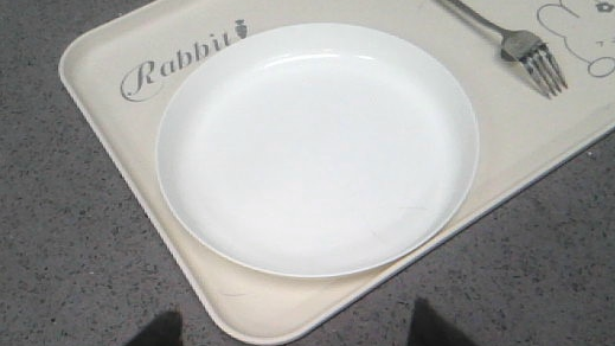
Q1. Give me the width of the plate, please. Roughly is fine.
A1. about 7 inches

